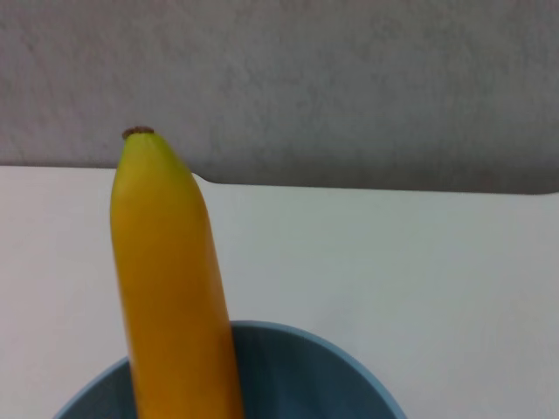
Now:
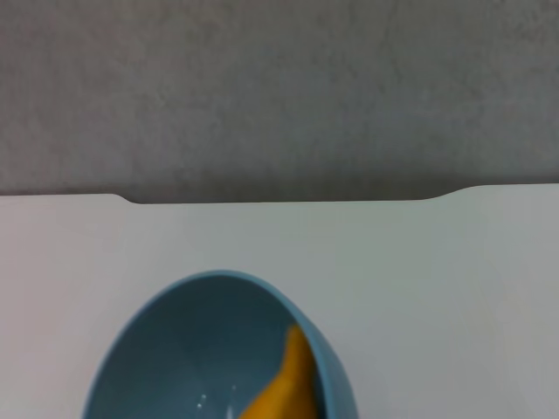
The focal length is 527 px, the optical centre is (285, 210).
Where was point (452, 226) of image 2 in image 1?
out of view
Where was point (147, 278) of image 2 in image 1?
[231, 265]
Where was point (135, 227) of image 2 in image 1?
[215, 209]
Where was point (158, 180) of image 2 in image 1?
[236, 159]
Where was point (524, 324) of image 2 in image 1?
out of view
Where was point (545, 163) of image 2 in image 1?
out of view
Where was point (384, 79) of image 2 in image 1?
[506, 59]
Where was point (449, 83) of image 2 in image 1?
out of view
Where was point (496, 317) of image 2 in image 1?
out of view
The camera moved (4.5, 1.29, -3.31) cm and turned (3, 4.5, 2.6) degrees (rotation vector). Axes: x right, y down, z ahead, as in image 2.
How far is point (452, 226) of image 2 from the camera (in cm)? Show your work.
Match in image 1: out of view, so can't triangulate
Estimated depth ≈ 44.7 cm
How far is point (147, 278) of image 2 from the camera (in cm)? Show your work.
Match in image 1: (231, 265)
Lens distortion: small
Without the rotation = (231, 265) rotated by (-3, -4.5, -2.6) degrees = (191, 297)
Parallax in x = 191 - 147 = 44 px
Pixels from centre = 191 - 285 = -94 px
Depth = (focal length * move right - pixels from centre * move ahead) / parallax = (527 * 4.5 - (-94) * (-3.31)) / 44 = (2371.5 - 311.14) / 44 = 2060.36 / 44 = 46.8 cm
